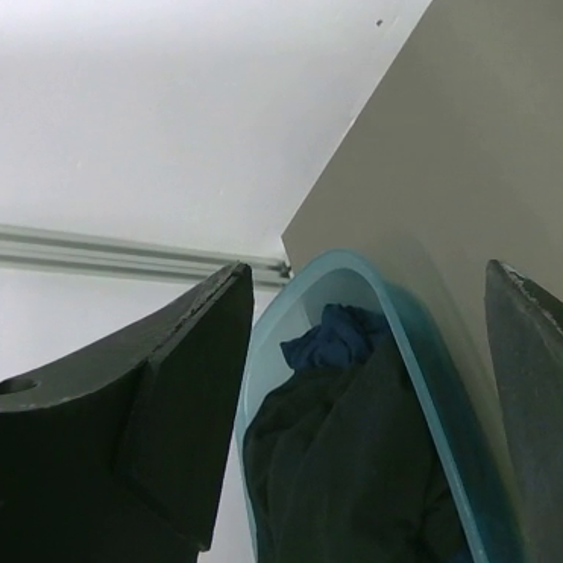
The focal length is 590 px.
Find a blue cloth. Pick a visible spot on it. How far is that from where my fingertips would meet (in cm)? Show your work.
Where the fingertips would meet: pixel (366, 276), depth ≈ 14.9 cm
Blue cloth: pixel (346, 336), depth ≈ 51.3 cm
Forward = object depth - fingertip depth = 51.3 - 14.9 = 36.4 cm
Right of the fingertips ≈ -1.5 cm
Down from the fingertips ≈ 9.9 cm
Straight-line distance = √(forward² + right² + down²) = √(36.4² + (-1.5)² + 9.9²) = 37.8 cm
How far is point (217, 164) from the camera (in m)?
0.62
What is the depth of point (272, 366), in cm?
56.9
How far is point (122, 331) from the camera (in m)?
0.10
